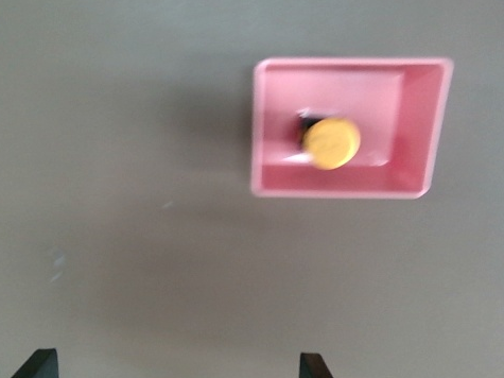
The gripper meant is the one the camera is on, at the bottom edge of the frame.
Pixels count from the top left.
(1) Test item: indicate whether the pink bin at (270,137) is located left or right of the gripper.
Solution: Right.
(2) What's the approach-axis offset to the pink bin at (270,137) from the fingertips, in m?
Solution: Approximately 0.249 m.
